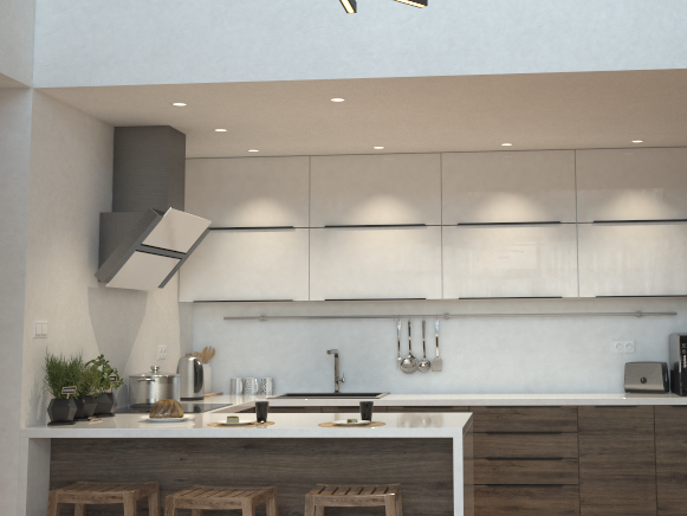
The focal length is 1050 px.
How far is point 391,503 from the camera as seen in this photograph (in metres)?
4.38

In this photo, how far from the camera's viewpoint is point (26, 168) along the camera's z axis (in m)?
4.96

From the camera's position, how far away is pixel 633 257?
6464mm

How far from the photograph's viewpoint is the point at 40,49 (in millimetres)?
4988

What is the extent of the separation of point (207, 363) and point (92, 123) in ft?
6.76

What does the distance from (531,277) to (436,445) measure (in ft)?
6.83

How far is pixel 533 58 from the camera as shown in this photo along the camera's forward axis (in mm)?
4577

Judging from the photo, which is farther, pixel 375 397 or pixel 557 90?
pixel 375 397

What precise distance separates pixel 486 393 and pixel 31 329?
3005mm

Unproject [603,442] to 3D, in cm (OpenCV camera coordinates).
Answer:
(154, 109, 617)

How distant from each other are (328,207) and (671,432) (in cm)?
255

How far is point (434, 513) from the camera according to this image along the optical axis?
15.6 ft

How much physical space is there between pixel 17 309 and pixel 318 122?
1850mm

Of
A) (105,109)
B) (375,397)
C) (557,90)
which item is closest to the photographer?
(557,90)

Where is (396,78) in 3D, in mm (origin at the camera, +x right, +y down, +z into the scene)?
(240, -811, 4714)

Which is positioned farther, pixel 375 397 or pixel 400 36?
pixel 375 397

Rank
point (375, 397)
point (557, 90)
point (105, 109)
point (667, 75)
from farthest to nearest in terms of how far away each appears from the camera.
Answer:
point (375, 397)
point (105, 109)
point (557, 90)
point (667, 75)

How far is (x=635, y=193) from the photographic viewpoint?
21.3ft

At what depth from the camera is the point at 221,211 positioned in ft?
22.8

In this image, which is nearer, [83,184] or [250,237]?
[83,184]

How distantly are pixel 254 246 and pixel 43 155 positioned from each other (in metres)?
2.04

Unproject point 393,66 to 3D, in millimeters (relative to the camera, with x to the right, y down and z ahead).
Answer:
(223, -860, 4686)

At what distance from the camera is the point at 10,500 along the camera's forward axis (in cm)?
487
